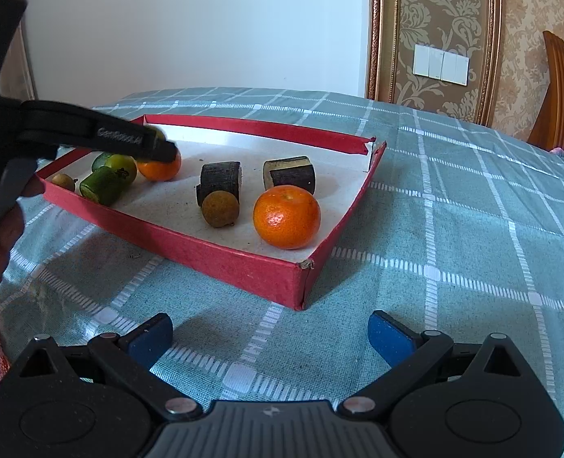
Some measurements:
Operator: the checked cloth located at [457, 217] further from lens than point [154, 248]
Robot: yes
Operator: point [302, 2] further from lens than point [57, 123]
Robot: yes
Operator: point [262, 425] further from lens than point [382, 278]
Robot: no
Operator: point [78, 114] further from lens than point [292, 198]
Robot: no
